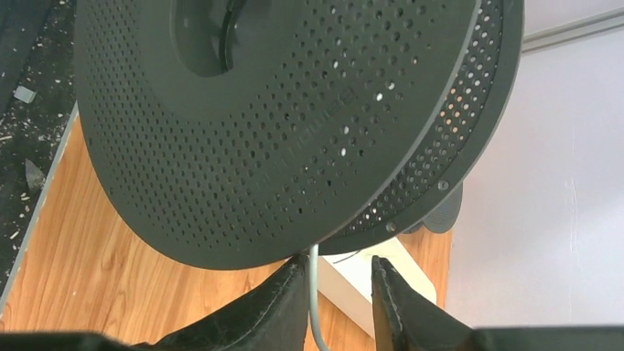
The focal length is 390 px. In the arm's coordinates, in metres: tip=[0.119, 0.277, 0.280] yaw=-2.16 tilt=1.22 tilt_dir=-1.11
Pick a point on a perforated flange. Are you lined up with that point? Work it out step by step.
Perforated flange: pixel (245, 154)
Where the gripper would land, going straight down: (77, 256)
Error right in the image ≈ -0.035 m (measured parallel to the ground, though from here the point appears right of the landing spot)
Error up in the image ≈ 0.038 m
Image right, in the arm's axes = (cos(yaw), sin(yaw)) = (cos(-2.16), sin(-2.16)) = (-0.556, -0.831)
Image up, in the arm's axes = (-sin(yaw), cos(yaw)) = (0.831, -0.556)
Move = error right × image right + error up × image up = -0.035 × (-0.556, -0.831) + 0.038 × (0.831, -0.556) = (0.051, 0.008) m
New position = tip + move = (0.119, 0.277) + (0.051, 0.008) = (0.170, 0.285) m
Distance to move = √(0.051² + 0.008²) = 0.052 m
Lined up (within 0.02 m)? 0.052 ≥ 0.02, so no
